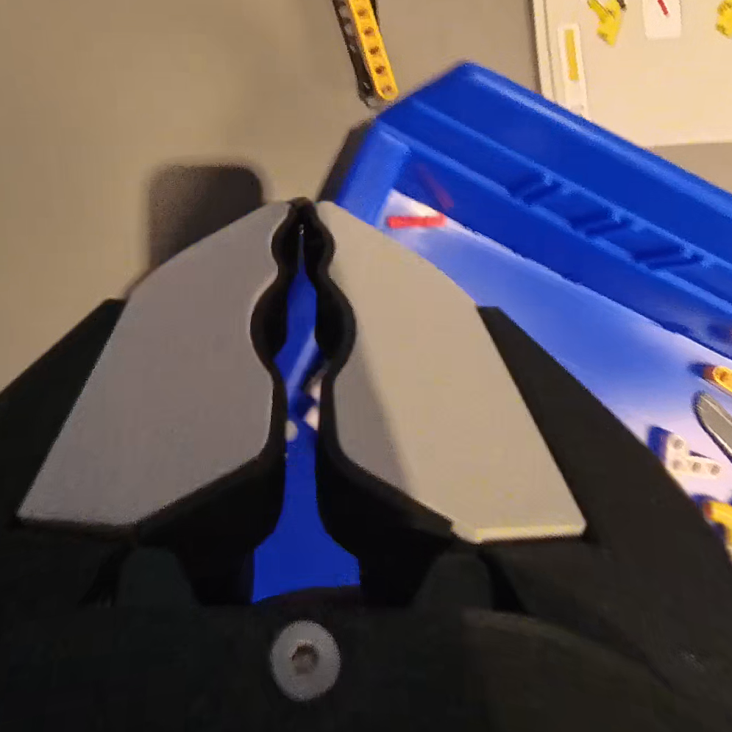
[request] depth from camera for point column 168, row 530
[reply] I'd say 6.7 centimeters.
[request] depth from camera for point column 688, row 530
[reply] I'd say 7.4 centimeters.
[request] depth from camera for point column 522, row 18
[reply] I'd say 24.2 centimeters.
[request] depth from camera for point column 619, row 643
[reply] I'd say 6.4 centimeters.
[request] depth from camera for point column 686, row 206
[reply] I'd say 16.2 centimeters.
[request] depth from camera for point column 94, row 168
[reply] I'd say 22.6 centimeters.
